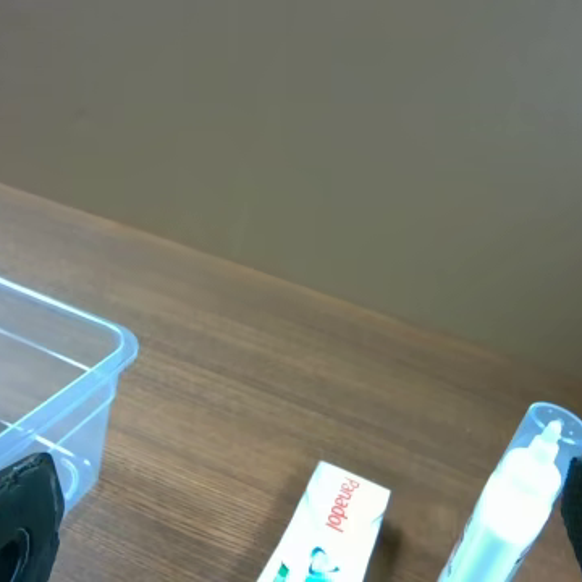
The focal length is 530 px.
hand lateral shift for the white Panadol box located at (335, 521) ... 0.4 centimeters right
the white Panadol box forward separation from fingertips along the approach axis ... 14.8 centimeters
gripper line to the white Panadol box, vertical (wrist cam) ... 17.6 centimeters down
